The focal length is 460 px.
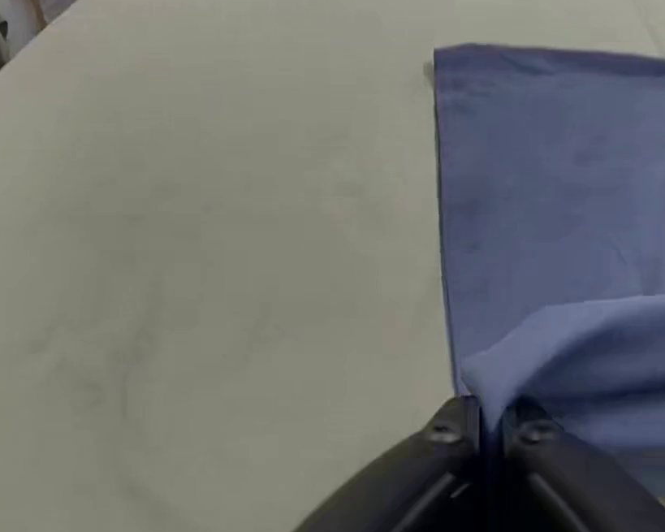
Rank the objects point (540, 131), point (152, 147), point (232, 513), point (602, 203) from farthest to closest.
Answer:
point (152, 147) → point (540, 131) → point (602, 203) → point (232, 513)

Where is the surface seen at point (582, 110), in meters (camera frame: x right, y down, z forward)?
(0.184, -0.117, 0.295)

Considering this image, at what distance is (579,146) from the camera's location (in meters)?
0.276

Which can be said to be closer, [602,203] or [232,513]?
[232,513]

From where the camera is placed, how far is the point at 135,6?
659 mm

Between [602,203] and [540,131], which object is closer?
[602,203]

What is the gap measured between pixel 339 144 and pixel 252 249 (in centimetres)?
10.6

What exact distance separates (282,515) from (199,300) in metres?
0.132

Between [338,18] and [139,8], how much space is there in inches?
15.45

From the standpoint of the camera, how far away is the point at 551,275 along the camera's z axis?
0.229 meters

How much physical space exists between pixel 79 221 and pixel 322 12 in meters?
0.348

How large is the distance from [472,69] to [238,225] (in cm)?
22.7

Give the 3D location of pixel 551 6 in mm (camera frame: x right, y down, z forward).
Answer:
(234, -296, 424)

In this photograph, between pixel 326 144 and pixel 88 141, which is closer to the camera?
pixel 326 144

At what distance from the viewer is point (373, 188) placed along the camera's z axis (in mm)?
303

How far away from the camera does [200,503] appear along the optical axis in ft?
0.681

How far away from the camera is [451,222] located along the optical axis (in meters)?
0.270

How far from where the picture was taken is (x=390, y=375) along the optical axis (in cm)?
22.5

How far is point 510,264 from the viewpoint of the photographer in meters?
0.241

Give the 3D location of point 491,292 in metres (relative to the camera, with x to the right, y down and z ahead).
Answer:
(0.083, 0.015, 0.235)

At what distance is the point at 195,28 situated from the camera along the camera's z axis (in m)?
0.535

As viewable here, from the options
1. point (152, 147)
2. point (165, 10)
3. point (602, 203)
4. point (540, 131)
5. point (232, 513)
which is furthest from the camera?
point (165, 10)

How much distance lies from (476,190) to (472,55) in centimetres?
15.7
